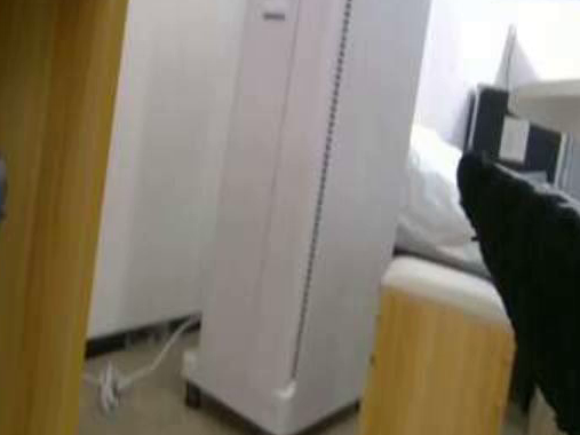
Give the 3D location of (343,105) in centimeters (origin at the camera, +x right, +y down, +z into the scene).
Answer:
(10.5, -16.9, 115.4)

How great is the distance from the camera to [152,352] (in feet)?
5.37

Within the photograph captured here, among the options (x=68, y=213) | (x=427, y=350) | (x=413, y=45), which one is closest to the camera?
(x=68, y=213)

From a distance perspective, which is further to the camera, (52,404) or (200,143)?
(200,143)

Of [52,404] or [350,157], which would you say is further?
[350,157]

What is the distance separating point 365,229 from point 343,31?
0.39 meters

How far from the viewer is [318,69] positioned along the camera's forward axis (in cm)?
113.3

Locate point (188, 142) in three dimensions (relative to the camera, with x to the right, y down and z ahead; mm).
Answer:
(-313, -172, 1688)

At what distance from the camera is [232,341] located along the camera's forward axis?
1286 millimetres

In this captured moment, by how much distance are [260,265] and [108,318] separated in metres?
0.55

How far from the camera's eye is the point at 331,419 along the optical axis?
59.61 inches

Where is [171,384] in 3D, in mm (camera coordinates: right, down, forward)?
(-318, 335, 1479)

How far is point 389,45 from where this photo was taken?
1.26 meters

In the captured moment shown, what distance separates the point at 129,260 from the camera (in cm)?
156.1

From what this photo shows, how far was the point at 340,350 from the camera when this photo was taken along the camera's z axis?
1.39 meters

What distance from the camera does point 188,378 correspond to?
4.495ft

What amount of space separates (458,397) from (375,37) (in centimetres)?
55.9

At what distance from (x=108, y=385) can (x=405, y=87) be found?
2.951 feet

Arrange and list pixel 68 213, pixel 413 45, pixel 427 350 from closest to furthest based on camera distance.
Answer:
pixel 68 213 < pixel 427 350 < pixel 413 45

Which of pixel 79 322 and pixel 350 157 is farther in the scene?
pixel 350 157

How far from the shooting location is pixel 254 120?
121.8cm

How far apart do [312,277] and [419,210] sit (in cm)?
95.7

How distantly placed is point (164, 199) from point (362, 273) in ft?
2.01
